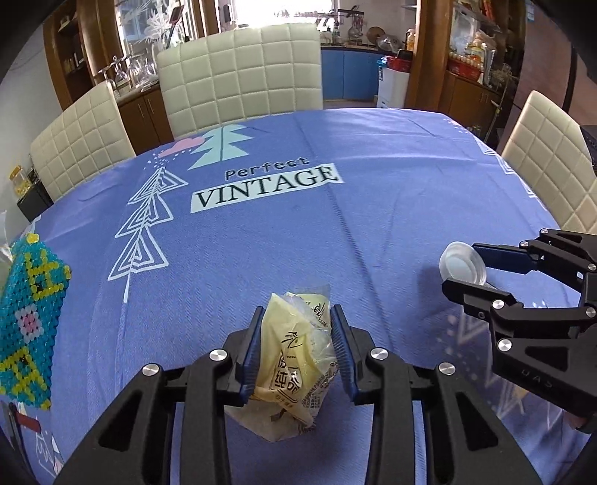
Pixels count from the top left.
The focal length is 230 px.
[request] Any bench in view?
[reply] no
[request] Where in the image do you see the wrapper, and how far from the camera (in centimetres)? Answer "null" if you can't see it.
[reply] (294, 355), 9.7 centimetres
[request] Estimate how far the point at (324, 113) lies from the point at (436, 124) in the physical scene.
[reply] approx. 23.1 centimetres
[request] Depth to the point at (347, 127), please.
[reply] approx. 32.3 centimetres
